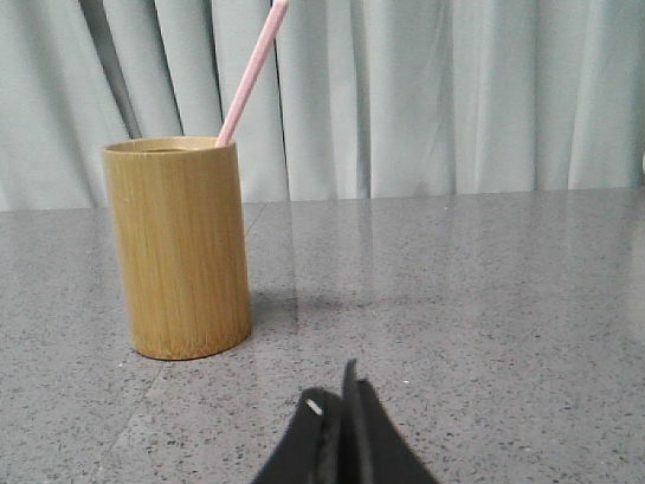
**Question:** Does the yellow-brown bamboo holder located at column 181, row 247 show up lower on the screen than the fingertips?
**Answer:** No.

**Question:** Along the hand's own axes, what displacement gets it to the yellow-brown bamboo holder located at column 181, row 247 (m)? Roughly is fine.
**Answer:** It's 0.09 metres to the left, 0.04 metres down and 0.23 metres forward in the gripper's frame.

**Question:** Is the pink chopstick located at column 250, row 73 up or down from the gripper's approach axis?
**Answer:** For pointing at the pink chopstick located at column 250, row 73, the required vertical shift in the tool frame is up.

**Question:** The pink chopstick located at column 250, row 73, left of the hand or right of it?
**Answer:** For the pink chopstick located at column 250, row 73, it's left.

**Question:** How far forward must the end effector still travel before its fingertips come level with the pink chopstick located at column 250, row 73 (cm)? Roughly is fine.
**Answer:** Still 26 centimetres.

